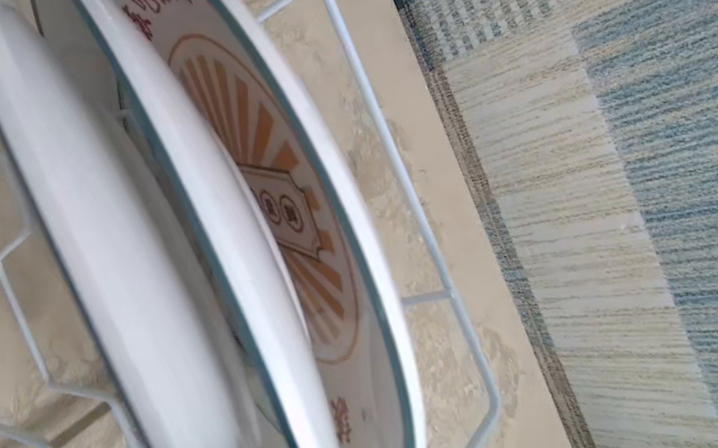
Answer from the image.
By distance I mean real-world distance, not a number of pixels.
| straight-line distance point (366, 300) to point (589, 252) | 501 mm. |
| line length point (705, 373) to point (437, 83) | 330 mm. |
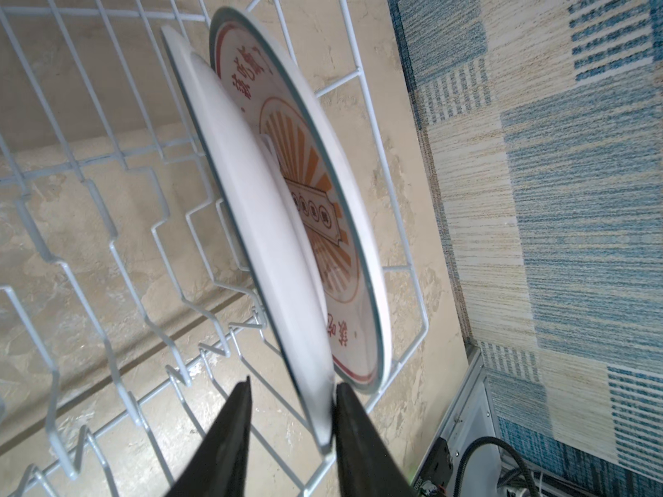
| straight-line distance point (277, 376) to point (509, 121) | 474 mm. |
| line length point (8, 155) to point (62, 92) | 49 mm. |
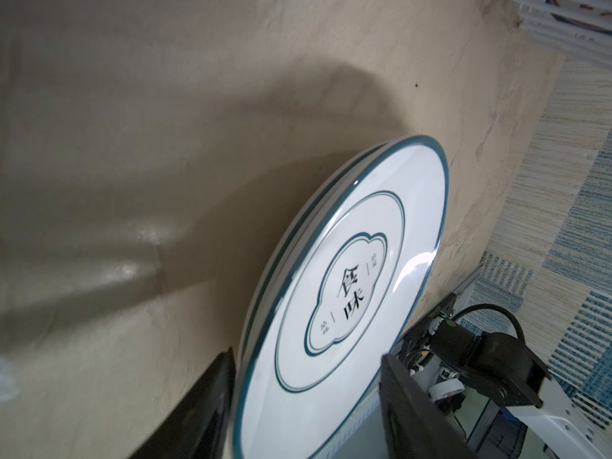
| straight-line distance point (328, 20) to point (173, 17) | 65 mm. |
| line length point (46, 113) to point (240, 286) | 92 mm. |
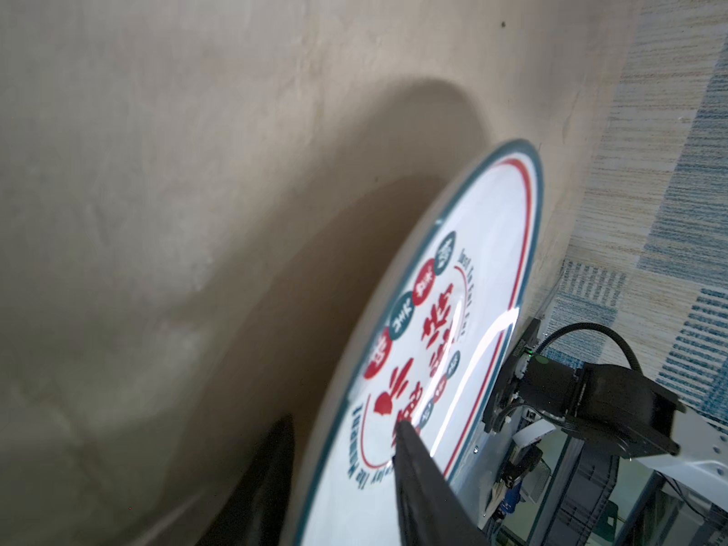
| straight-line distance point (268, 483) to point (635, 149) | 714 mm. |
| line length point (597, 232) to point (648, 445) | 397 mm. |
